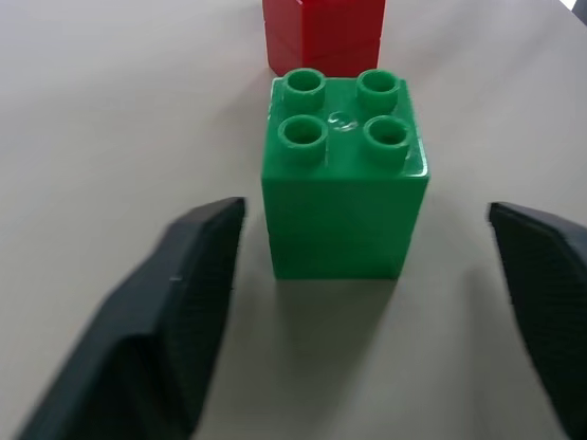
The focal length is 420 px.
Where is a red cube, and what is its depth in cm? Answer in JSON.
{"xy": [324, 15], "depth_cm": 13.7}
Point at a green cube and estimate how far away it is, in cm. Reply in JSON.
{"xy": [345, 185], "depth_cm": 8.4}
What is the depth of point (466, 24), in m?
0.20
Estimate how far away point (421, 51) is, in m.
0.18
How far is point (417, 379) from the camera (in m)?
0.09
